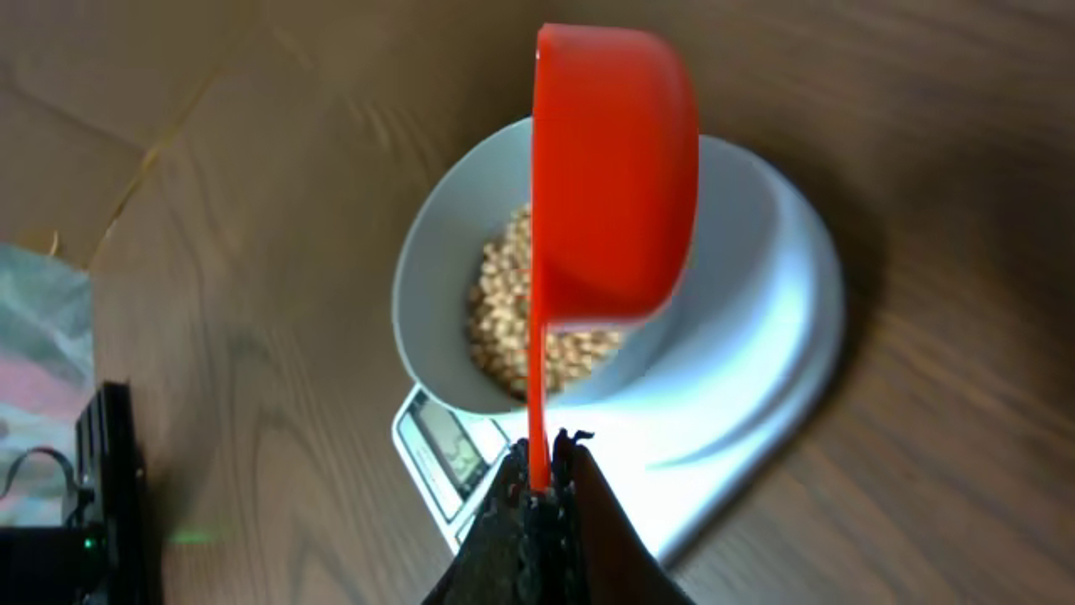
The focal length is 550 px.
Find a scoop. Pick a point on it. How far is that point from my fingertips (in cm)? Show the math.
Where the fingertips would meet: at (530, 500), depth ≈ 9.5 cm
Scoop: at (613, 195), depth ≈ 8.9 cm
Ahead = object depth − fingertip depth = 8.9 − 9.5 = -0.6 cm
Right of the fingertips ≈ 1.4 cm
Down from the fingertips ≈ -5.2 cm
Straight-line distance = √(ahead² + right² + down²) = √((-0.6)² + 1.4² + (-5.2)²) = 5.4 cm
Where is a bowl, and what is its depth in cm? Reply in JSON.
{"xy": [482, 187], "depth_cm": 23.9}
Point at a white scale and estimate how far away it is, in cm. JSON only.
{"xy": [689, 429], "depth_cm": 19.1}
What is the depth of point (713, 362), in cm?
19.2
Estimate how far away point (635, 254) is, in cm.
9.3
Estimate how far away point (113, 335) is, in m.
0.66
